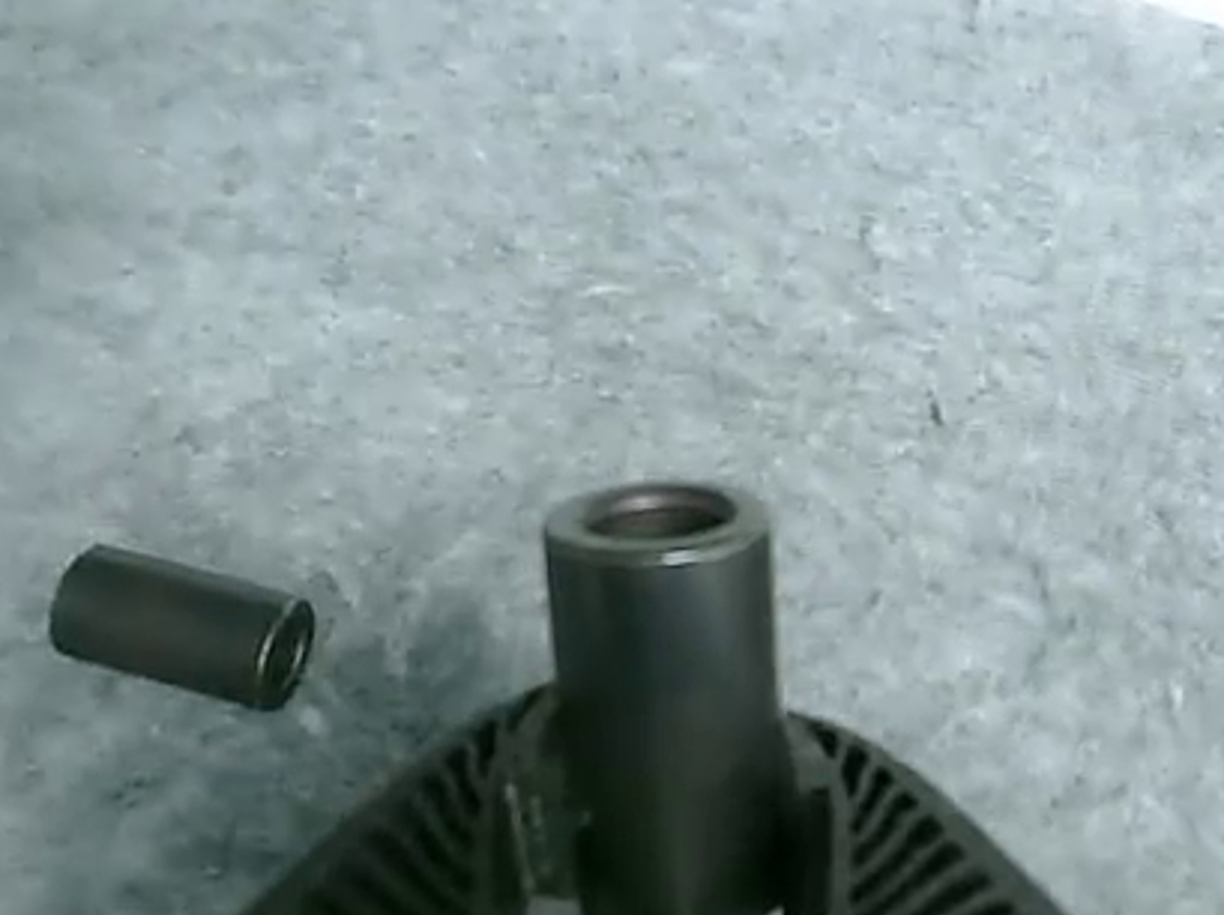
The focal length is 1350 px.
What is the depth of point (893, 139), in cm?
33.4
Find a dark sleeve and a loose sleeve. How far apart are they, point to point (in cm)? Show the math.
Dark sleeve: at (662, 686), depth ≈ 10.8 cm
Loose sleeve: at (184, 623), depth ≈ 19.6 cm
Difference across the image ≈ 7.5 cm
Depth difference = 19.6 - 10.8 = 8.8 cm
Total distance = √(difference across the image² + depth difference²) = √(7.5² + 8.8²) = 11.6 cm
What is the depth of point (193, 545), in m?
0.221
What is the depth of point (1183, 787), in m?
0.210
